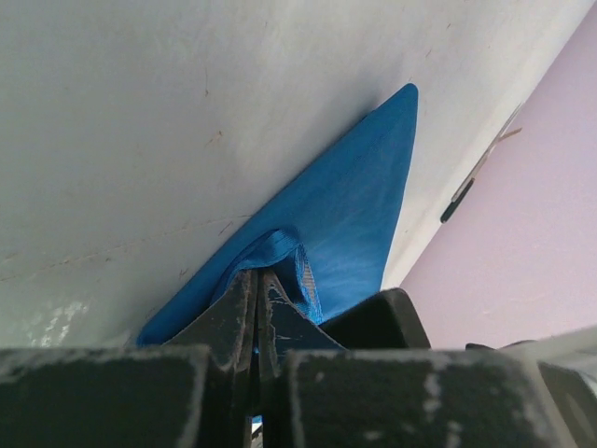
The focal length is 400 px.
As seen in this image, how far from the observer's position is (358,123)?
0.16 meters

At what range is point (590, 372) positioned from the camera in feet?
0.30

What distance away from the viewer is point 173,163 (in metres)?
0.09

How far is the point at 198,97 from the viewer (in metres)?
0.09

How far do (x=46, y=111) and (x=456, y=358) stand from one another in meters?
0.07

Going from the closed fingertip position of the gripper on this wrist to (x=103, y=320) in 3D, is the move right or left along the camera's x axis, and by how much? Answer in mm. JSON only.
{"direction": "left", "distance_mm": 37}

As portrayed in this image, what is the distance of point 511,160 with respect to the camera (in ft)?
2.53

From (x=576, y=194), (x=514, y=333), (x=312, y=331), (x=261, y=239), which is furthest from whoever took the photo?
(x=514, y=333)

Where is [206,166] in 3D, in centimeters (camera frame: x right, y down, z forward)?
(-2.4, -1.5, 10.2)

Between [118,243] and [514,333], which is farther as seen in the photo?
[514,333]

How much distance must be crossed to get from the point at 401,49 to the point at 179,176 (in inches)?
4.38

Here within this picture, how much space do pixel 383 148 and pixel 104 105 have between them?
0.13m

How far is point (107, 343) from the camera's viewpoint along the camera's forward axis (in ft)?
0.36

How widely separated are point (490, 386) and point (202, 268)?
10.9 centimetres

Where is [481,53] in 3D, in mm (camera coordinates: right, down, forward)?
(117, -110, 269)

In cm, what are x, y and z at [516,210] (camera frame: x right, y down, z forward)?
(40.0, -2.5, 77.8)

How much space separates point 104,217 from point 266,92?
2.03 inches

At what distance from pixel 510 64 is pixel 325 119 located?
323 millimetres

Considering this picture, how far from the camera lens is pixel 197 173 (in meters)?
0.10

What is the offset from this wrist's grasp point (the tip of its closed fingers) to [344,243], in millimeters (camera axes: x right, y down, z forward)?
(39, -8, 65)

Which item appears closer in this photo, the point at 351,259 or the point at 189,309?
the point at 189,309

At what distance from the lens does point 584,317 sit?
75.1cm

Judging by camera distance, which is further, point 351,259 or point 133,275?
point 351,259

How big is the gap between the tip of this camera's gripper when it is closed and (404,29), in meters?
0.11

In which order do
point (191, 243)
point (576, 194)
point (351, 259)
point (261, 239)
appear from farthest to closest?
point (576, 194)
point (351, 259)
point (261, 239)
point (191, 243)

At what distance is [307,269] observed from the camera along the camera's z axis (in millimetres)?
182

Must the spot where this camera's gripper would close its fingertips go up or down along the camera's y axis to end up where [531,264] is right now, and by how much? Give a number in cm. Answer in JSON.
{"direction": "down", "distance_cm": 5.7}
